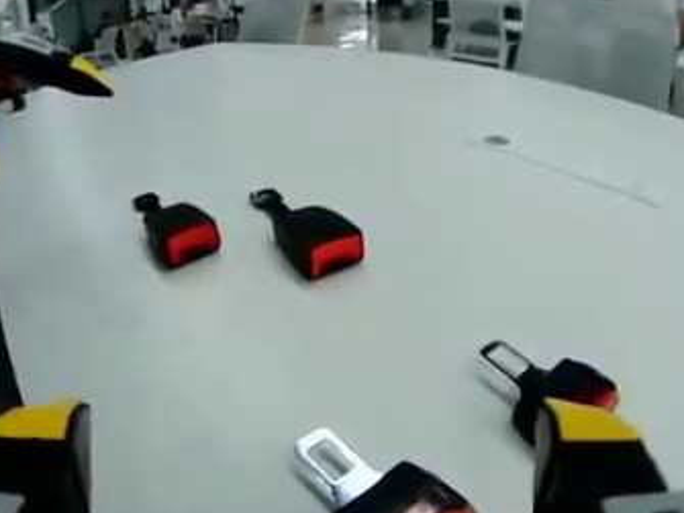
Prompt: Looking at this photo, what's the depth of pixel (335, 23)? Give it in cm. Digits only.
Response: 559.2

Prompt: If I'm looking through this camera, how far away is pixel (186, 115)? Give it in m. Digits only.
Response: 0.715

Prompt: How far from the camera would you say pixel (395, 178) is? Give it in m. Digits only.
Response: 0.469

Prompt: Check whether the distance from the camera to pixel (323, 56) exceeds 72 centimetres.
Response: Yep

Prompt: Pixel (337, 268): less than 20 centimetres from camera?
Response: Nope

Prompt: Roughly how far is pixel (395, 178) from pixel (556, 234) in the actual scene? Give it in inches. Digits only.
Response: 7.3

